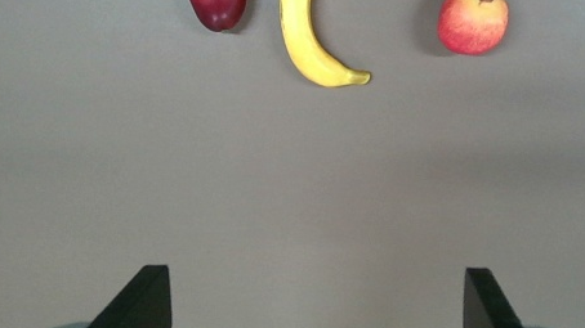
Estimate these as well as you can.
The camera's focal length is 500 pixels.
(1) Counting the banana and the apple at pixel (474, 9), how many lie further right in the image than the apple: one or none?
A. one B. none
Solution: B
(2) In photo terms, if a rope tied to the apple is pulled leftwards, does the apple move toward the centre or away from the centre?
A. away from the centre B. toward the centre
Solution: B
